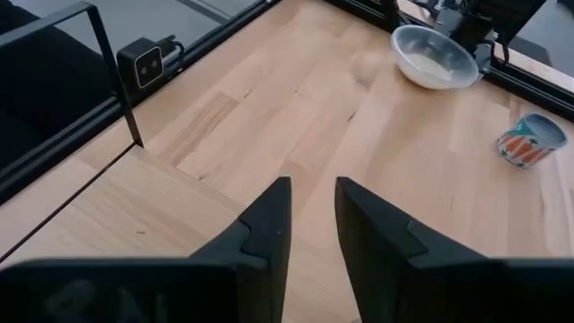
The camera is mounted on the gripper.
Sanity check: how long is the salmon can really?
1) 3.5 centimetres 2) 12.5 centimetres 3) 8.2 centimetres 4) 5.4 centimetres
Answer:
3
8.4 centimetres: is the salmon can wider than that?
1) No 2) Yes
Answer:
1
What is the distance between the camera and the salmon can?
1) 96.4 centimetres 2) 45.2 centimetres
Answer:
2
